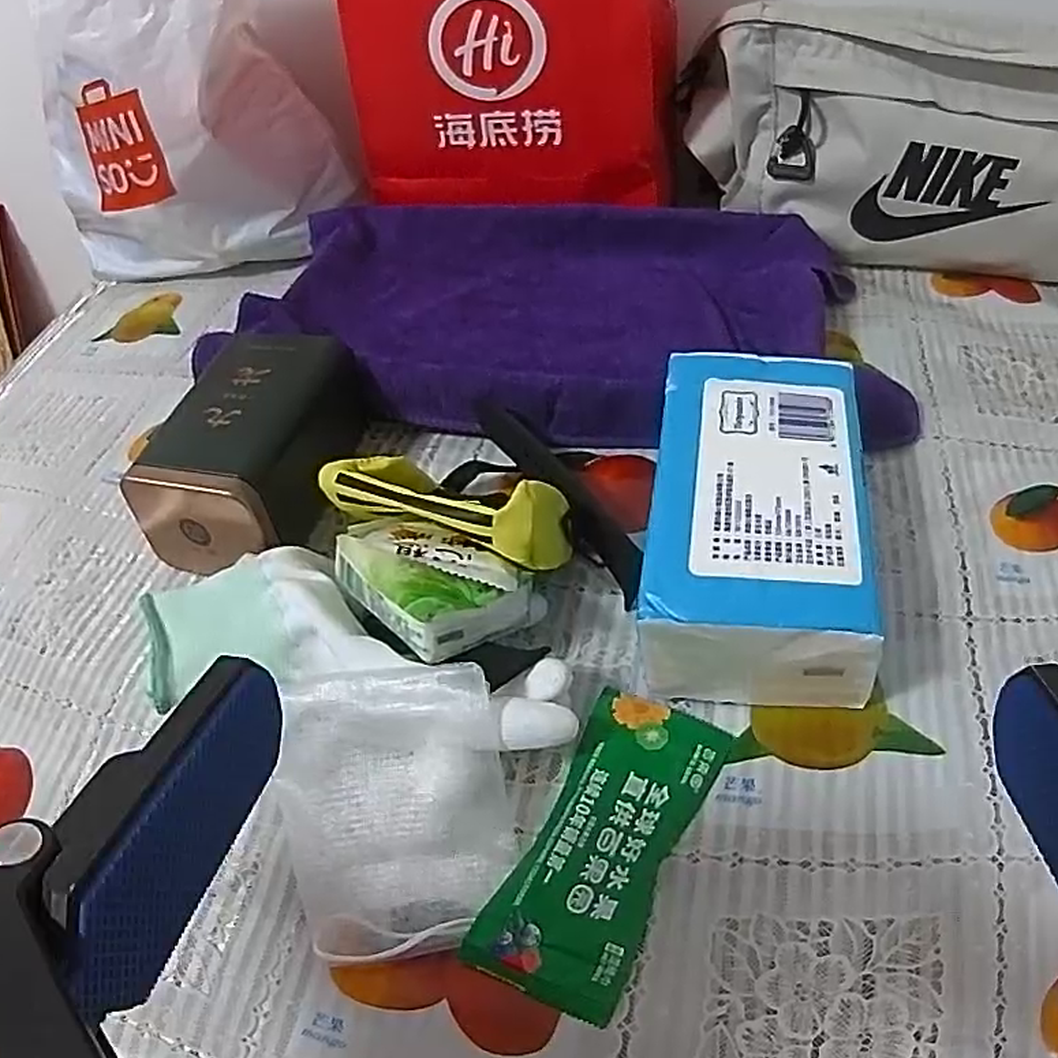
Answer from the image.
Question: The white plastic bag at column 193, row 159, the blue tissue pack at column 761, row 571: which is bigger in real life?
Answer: white plastic bag

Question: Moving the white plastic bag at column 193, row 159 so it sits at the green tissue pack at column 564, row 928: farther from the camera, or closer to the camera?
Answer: closer

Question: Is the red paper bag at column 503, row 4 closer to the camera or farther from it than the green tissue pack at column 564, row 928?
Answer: farther

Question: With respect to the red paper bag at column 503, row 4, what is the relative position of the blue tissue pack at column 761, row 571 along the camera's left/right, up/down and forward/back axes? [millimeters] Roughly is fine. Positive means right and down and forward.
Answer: (+135, +334, -210)

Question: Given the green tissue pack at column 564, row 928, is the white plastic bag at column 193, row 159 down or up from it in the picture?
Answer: up

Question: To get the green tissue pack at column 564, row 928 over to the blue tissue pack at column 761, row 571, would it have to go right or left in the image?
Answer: right

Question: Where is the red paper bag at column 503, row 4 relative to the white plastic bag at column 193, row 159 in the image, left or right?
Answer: right

